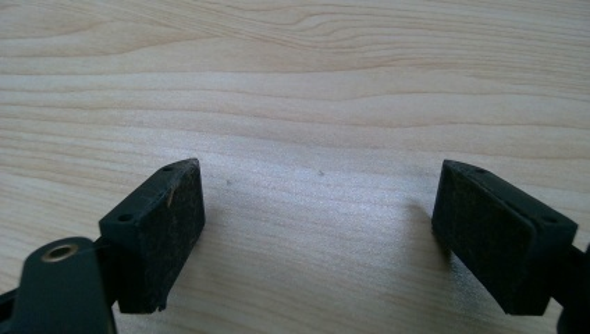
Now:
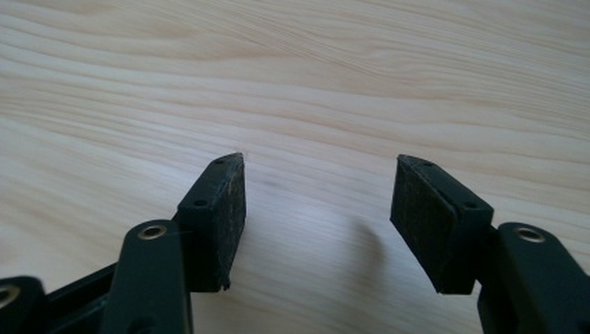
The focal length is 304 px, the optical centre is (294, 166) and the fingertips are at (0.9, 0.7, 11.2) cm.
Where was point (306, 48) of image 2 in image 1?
[226, 25]
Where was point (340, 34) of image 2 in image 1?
[267, 4]
